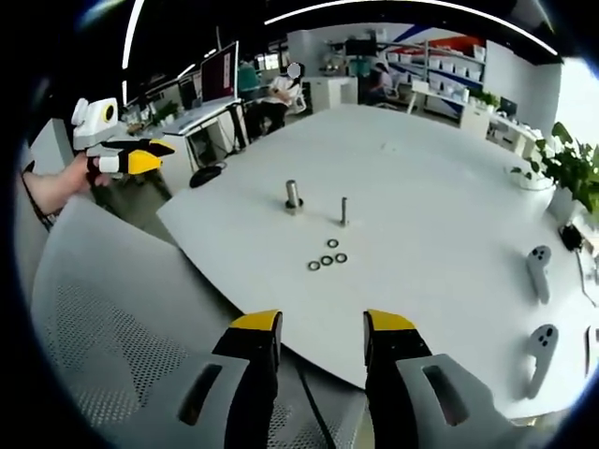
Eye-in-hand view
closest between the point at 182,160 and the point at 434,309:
The point at 434,309.
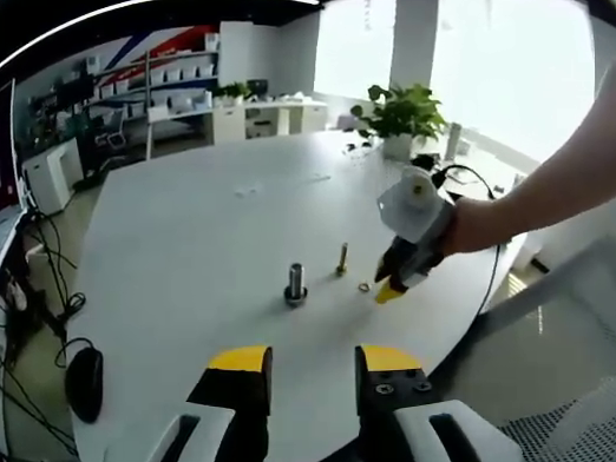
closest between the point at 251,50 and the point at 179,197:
The point at 179,197.
